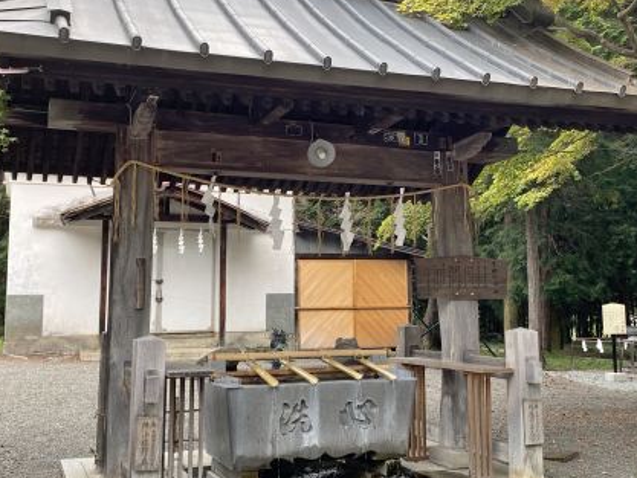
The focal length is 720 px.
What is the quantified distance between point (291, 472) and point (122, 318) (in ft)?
6.19

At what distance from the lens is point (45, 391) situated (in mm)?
12090

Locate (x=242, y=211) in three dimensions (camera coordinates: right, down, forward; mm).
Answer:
(-1681, -617, 16017)

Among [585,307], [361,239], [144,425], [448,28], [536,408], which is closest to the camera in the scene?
[144,425]

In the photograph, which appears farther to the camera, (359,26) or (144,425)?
(359,26)

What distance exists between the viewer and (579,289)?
1895cm

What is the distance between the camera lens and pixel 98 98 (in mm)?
5493

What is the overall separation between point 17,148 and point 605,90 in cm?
518

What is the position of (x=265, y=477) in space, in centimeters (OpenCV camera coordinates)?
(-42, 190, 583)

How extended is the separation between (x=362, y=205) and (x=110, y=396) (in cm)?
1029

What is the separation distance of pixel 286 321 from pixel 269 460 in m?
11.9

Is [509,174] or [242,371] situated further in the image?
[509,174]

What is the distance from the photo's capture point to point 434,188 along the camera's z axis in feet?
20.8

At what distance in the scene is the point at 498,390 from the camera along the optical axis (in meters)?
11.8

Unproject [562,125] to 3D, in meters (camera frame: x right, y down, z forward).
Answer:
(2.16, -1.00, 6.21)

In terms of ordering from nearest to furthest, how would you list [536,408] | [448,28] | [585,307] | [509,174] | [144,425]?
[144,425]
[536,408]
[448,28]
[509,174]
[585,307]

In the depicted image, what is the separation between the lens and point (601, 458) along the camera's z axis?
7481mm

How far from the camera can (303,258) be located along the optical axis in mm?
17373

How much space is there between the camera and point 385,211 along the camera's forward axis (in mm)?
20554

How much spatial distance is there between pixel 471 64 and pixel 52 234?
12.8 m

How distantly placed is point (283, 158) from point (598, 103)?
2467 mm

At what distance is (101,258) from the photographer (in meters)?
16.3

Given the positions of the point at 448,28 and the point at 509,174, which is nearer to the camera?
the point at 448,28
